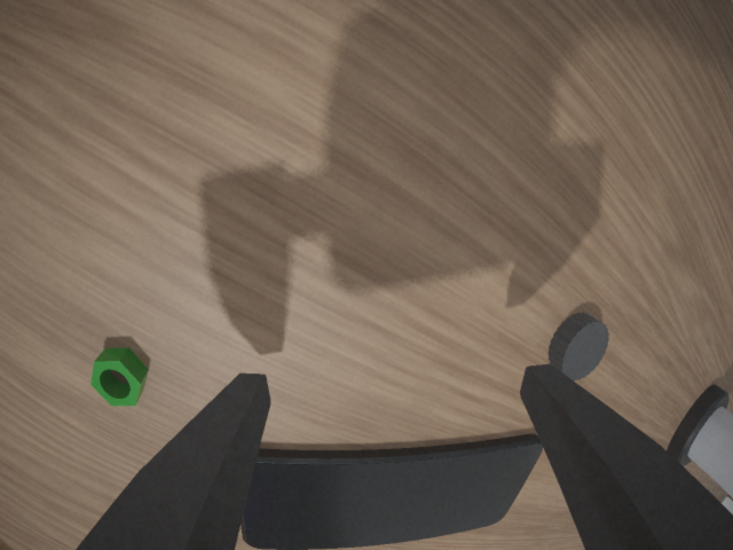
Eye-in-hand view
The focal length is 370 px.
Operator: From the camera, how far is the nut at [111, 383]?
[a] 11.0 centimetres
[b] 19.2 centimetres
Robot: [a] 11.0 centimetres
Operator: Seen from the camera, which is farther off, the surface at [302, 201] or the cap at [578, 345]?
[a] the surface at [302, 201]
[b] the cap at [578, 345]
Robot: [b] the cap at [578, 345]
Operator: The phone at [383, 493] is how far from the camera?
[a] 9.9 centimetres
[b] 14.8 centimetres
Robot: [b] 14.8 centimetres
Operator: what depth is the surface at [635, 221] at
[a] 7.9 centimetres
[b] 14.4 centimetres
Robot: [b] 14.4 centimetres
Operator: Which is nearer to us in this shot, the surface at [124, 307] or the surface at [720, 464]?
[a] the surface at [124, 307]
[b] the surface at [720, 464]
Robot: [a] the surface at [124, 307]
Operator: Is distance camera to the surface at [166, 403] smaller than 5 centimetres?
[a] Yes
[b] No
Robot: [b] No
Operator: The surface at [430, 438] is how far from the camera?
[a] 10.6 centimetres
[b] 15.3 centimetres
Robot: [b] 15.3 centimetres
